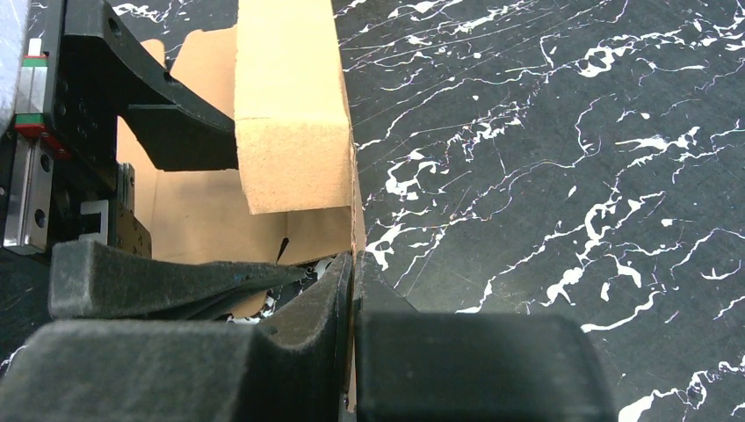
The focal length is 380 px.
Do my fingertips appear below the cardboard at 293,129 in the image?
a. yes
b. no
a
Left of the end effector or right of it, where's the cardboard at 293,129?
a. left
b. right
a
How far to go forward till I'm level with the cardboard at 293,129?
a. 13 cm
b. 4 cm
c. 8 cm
b
